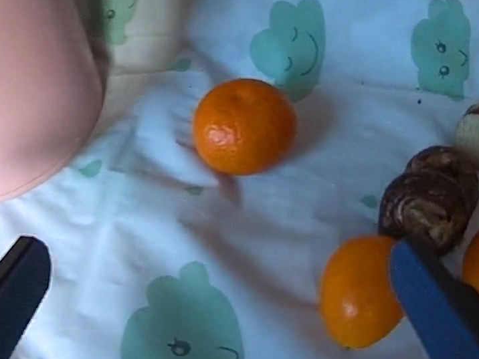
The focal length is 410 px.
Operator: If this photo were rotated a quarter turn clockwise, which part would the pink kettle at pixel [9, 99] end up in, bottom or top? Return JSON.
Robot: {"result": "top"}
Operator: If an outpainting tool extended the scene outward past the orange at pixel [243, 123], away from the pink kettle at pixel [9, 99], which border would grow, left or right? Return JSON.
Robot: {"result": "right"}
